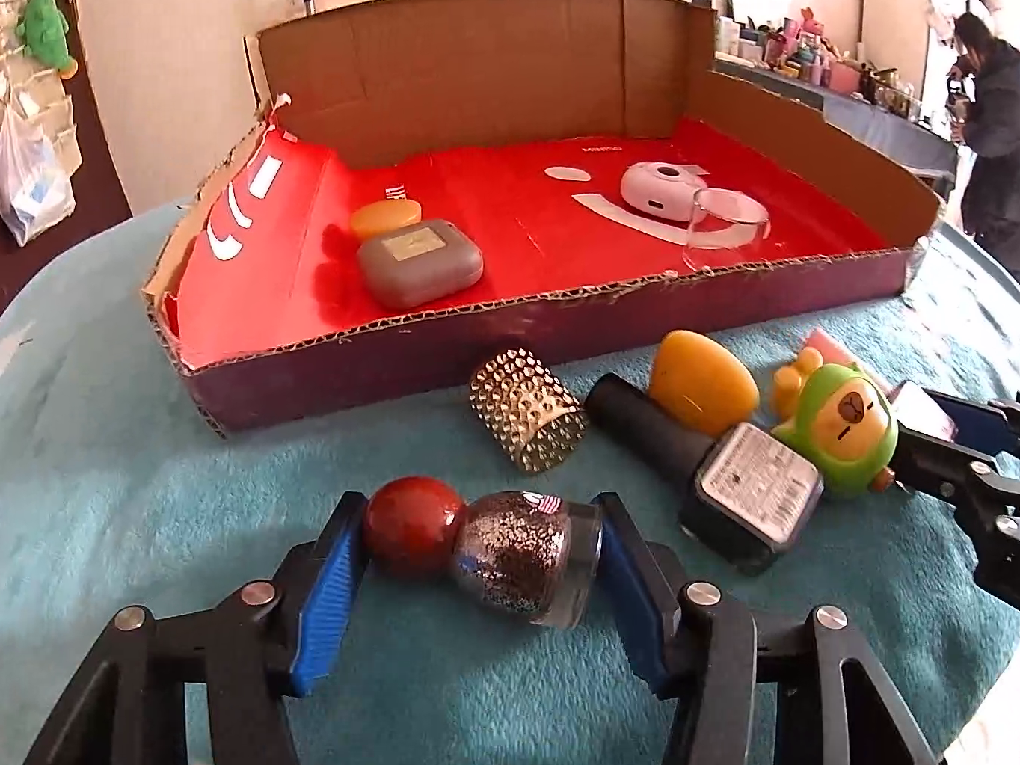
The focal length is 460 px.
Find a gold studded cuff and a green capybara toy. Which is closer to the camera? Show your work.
Gold studded cuff: at (526, 408), depth ≈ 12.6 cm
Green capybara toy: at (840, 431), depth ≈ 10.1 cm
Comparison: 10.1 < 12.6
Answer: green capybara toy
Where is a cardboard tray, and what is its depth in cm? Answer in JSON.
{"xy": [556, 325], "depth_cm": 13.8}
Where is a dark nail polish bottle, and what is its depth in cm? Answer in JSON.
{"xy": [706, 469], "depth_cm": 10.9}
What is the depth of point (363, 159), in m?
0.32
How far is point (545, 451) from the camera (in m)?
0.13
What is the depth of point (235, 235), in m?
0.19
